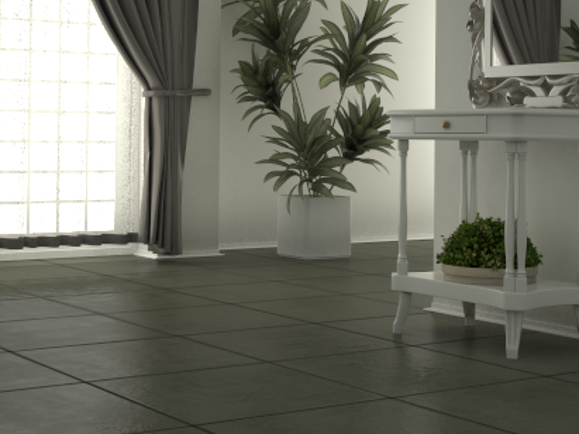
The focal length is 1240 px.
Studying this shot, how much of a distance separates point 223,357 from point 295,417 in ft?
2.84

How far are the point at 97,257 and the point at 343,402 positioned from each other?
3997 millimetres

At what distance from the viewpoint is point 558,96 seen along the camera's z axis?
443 centimetres

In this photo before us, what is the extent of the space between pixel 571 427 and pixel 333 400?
638 mm

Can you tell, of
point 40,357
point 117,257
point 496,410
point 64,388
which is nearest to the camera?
point 496,410

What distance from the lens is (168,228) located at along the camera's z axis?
266 inches

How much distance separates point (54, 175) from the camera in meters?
6.64

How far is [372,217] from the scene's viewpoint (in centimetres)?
835

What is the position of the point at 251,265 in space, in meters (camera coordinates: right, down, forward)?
(-0.21, 0.26, 6.78)

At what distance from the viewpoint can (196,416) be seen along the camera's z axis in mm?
3182

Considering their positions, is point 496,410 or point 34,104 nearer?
point 496,410

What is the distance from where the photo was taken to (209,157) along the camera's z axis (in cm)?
727

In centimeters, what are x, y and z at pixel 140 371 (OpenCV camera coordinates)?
(-45, 46, 377)

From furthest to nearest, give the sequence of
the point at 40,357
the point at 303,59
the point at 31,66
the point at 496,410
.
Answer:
the point at 303,59 → the point at 31,66 → the point at 40,357 → the point at 496,410

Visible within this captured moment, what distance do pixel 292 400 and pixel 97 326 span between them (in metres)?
1.44

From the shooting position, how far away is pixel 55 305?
5169 millimetres

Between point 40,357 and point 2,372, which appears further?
point 40,357

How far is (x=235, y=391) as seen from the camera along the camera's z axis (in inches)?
138

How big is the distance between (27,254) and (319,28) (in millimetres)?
2426

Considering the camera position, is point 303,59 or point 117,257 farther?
point 303,59

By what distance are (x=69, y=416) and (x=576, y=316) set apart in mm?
1851

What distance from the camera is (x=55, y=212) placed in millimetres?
6639

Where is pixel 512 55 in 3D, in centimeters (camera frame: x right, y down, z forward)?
(83, -60, 461)
